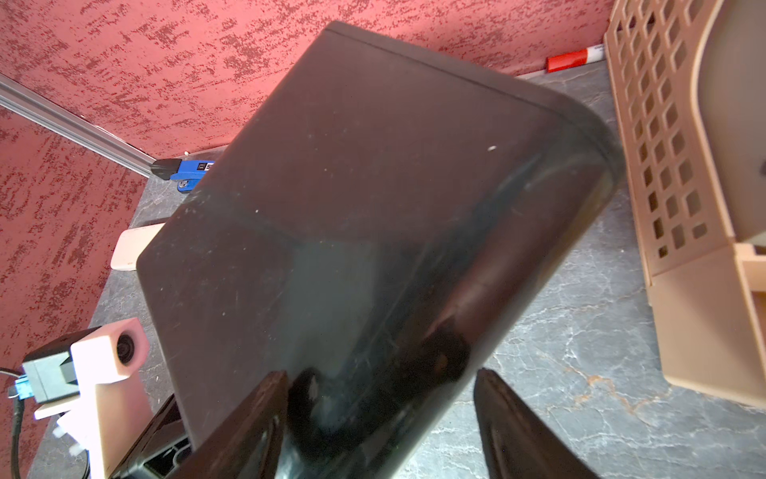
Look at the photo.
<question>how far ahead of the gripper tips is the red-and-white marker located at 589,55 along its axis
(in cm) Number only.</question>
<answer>28.5</answer>
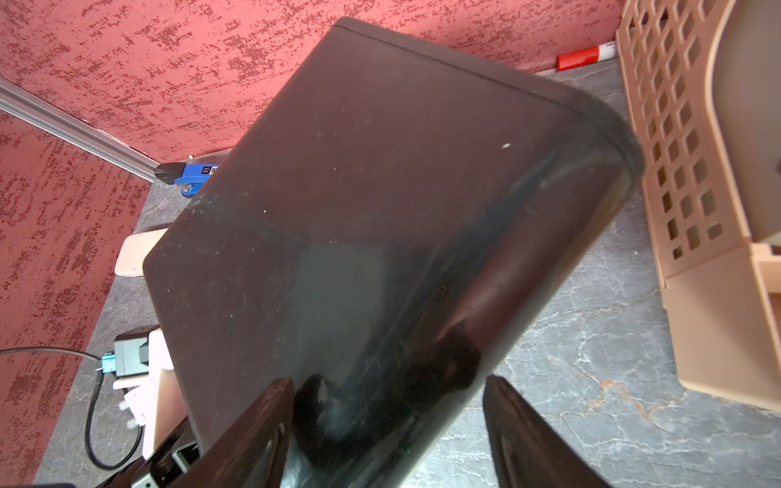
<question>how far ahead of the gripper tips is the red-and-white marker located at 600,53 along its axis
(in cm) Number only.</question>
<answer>28.4</answer>
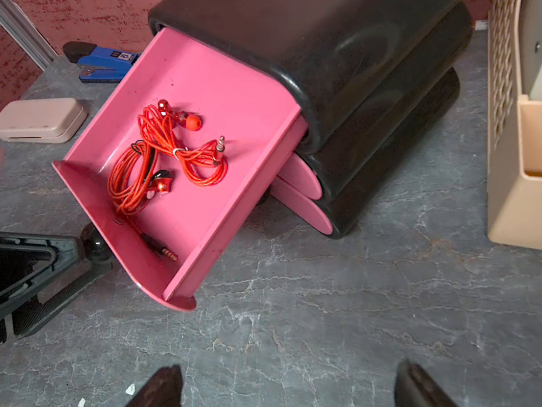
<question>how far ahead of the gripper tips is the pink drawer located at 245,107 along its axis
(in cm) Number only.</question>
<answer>18.9</answer>
